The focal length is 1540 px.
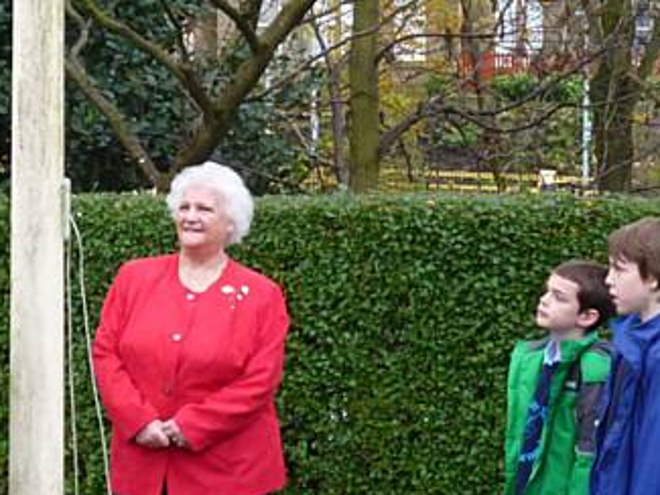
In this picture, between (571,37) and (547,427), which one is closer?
(547,427)

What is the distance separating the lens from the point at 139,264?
17.5 feet

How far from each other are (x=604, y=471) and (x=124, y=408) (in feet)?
5.14

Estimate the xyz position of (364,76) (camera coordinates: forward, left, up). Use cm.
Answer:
(1046, -24, 117)

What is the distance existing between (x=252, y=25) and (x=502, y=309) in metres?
2.71

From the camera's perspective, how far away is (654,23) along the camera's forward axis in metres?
10.6

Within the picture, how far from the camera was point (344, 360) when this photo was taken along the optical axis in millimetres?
6325

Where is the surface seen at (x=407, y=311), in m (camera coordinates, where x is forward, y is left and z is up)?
(6.29, -0.32, -0.26)

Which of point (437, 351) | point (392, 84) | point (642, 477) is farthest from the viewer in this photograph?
point (392, 84)

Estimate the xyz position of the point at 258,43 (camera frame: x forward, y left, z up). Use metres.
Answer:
(8.03, 0.37, 1.07)

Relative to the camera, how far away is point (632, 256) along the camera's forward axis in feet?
15.5

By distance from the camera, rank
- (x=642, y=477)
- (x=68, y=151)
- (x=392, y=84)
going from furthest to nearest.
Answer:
1. (x=392, y=84)
2. (x=68, y=151)
3. (x=642, y=477)

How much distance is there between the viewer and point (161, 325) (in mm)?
5126

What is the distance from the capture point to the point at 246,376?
5.11 m

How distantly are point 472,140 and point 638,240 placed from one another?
642cm

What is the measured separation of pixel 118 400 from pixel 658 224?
1.85 meters

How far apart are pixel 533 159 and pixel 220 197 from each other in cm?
704

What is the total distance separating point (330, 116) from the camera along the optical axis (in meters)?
13.6

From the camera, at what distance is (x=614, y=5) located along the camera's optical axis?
1072 cm

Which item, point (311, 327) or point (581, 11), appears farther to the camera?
point (581, 11)

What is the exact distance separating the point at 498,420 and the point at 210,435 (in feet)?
5.43

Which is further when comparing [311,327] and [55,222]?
[311,327]

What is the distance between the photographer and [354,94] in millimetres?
10345
